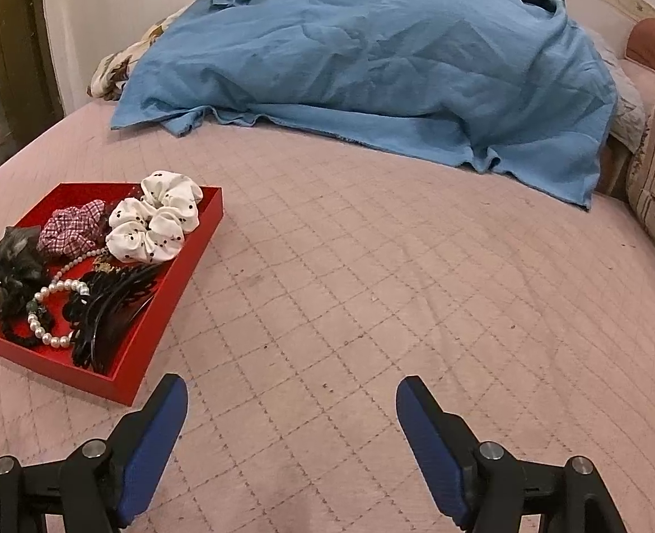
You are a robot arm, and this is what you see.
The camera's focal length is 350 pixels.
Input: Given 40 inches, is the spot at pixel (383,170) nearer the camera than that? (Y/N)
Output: Y
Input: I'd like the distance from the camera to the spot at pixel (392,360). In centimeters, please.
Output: Roughly 24.8 centimeters.
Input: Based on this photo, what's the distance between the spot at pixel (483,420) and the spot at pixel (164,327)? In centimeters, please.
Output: Estimated: 25.1 centimeters.
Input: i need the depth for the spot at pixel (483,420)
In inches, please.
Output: Depth: 8.4 inches.
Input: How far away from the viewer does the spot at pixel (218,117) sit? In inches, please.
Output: About 22.6 inches.
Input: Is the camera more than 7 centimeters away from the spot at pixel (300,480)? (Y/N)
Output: Y
